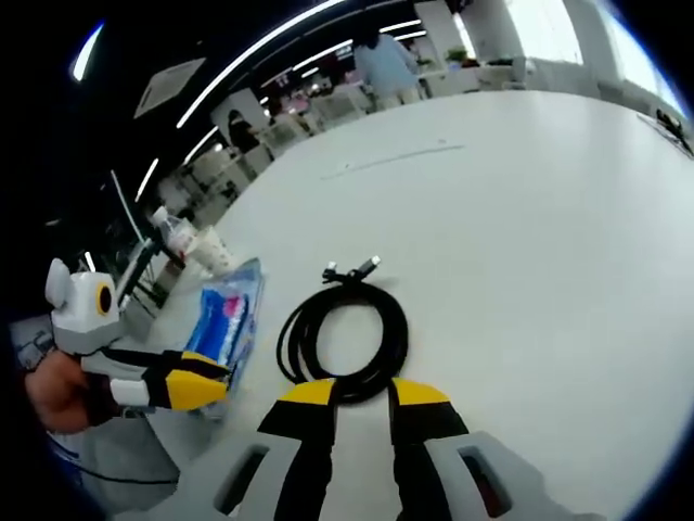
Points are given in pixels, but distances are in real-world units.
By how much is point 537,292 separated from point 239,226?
0.585 m

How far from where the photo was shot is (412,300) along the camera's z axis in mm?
184

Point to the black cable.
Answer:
(291, 339)

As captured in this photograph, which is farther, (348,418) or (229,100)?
(229,100)

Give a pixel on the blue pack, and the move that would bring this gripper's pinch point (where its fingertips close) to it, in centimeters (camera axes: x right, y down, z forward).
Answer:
(228, 316), offset (-17.3, 0.1, 12.5)

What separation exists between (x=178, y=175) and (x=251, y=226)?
4772mm

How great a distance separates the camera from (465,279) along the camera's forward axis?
0.571ft

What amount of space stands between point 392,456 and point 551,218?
0.819 ft

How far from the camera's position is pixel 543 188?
0.629 ft

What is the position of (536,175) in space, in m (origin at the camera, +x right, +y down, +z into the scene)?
(0.231, -0.124, 0.210)

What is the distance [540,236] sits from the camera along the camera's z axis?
162mm

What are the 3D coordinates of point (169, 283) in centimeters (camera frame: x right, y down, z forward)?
(-150.2, 9.8, 139.4)

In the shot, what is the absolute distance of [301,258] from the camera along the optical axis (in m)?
0.291

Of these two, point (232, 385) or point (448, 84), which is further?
point (448, 84)

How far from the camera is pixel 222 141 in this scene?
10.832ft

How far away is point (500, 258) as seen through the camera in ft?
0.557

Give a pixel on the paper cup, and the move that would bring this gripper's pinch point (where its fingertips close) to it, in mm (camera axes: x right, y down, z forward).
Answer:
(216, 255), offset (-246, -82, 204)

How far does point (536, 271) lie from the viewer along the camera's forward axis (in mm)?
146

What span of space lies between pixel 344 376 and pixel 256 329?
138mm

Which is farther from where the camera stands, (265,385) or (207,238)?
(207,238)
